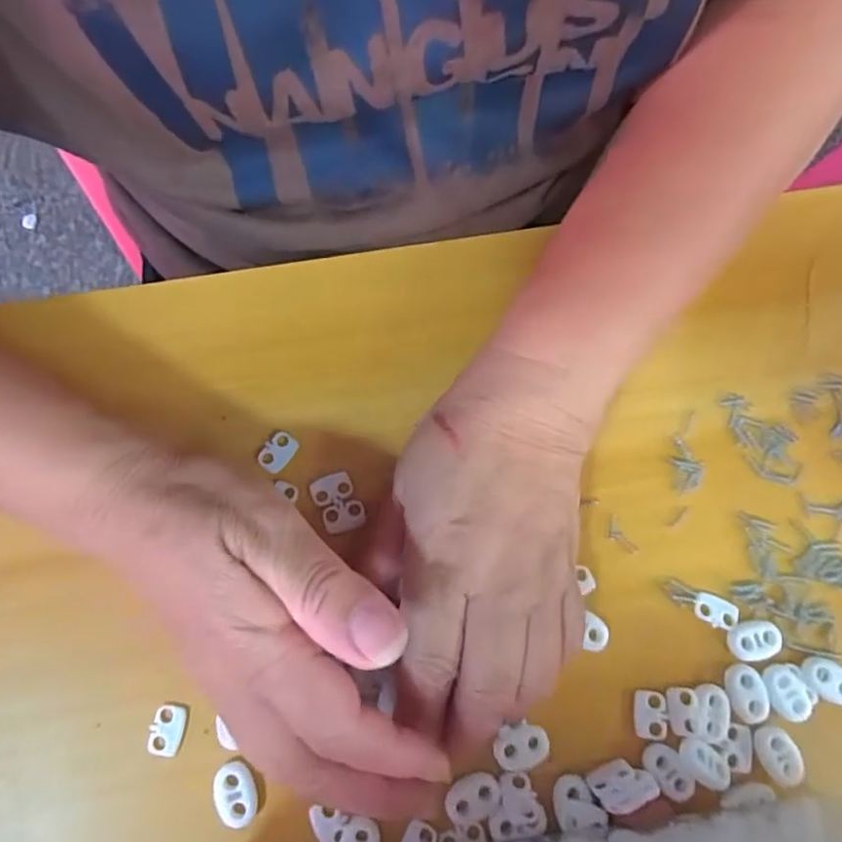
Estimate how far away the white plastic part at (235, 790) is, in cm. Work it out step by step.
Edge pixels: (236, 759), (236, 829)
Real size ≈ 2.7 cm
Apparent size = 829 - 759 = 70 px
Focal length ≈ 600 px
Depth = focal length × real size / apparent size = 600 × 2.7 / 70 = 23.1 cm
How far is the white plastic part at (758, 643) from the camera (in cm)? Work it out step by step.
Edge pixels: (726, 640), (782, 640)
Real size ≈ 2.4 cm
Apparent size = 782 - 726 = 56 px
Depth = focal length × real size / apparent size = 600 × 2.4 / 56 = 25.7 cm
